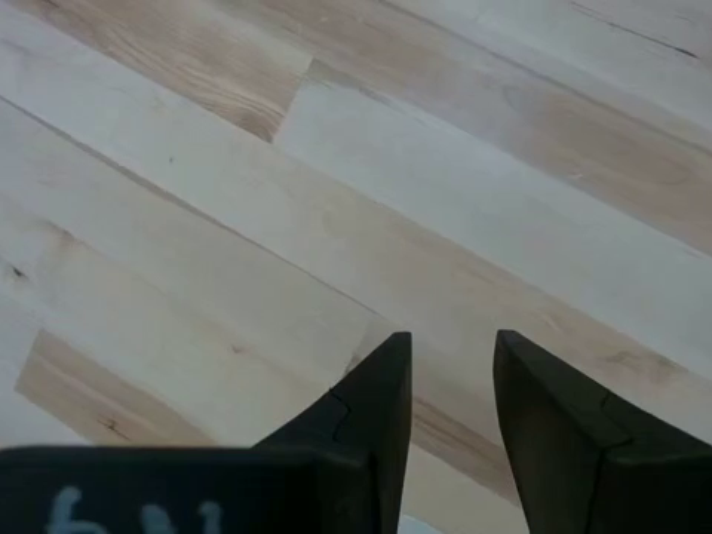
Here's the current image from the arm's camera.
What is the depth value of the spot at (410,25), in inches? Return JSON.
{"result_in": 8.3}
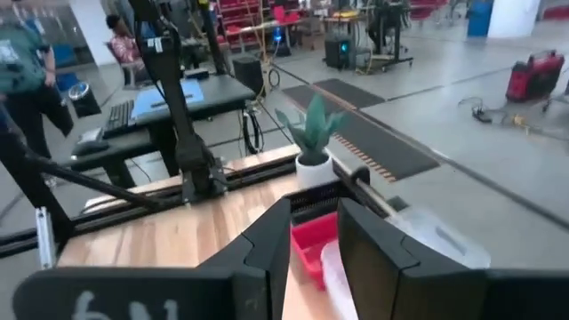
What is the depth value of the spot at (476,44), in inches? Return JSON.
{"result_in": 213.8}
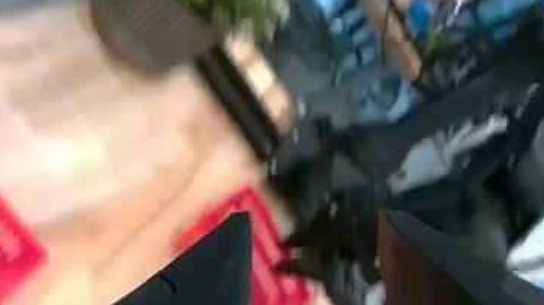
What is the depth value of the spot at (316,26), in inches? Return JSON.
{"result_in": 121.3}
